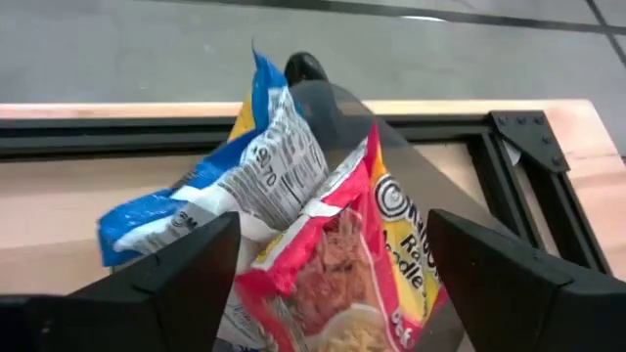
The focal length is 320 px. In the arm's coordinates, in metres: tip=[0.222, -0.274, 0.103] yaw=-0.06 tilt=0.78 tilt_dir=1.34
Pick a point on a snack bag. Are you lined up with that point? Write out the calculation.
Snack bag: at (316, 286)
Spot straight below the gripper: (333, 237)
Error right in the image ~ -0.006 m
Error up in the image ~ -0.017 m
Image right, in the arm's axes = (cos(yaw), sin(yaw)) = (cos(-0.06), sin(-0.06)) = (0.998, -0.060)
Image up, in the arm's axes = (-sin(yaw), cos(yaw)) = (0.060, 0.998)
Move = error right * image right + error up * image up = -0.006 * (0.998, -0.060) + (-0.017) * (0.060, 0.998) = (-0.007, -0.017) m
Goal = tip + move = (0.222, -0.274) + (-0.007, -0.017) = (0.215, -0.291) m
Distance to move = sqrt((-0.007)**2 + (-0.017)**2) = 0.018 m
Lined up (within 0.02 m)? 0.018 < 0.02, so yes
